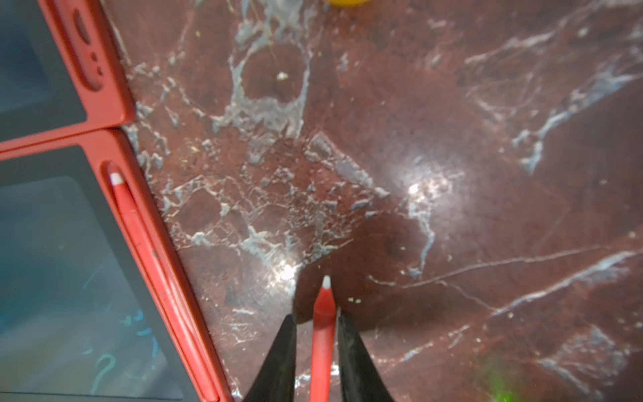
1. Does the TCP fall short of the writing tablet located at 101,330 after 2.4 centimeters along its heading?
No.
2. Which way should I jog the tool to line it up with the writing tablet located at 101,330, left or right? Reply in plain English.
Aligning the TCP with the writing tablet located at 101,330 requires a shift to the left.
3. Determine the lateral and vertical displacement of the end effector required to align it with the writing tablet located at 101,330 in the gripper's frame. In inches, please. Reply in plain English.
The in-plane displacement from the gripper axis to the writing tablet located at 101,330 amounts to 4.4 inches left and 0.8 inches down.
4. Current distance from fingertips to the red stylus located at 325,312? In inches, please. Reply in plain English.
Right now, the red stylus located at 325,312 is 0.5 inches from the gripper tips.
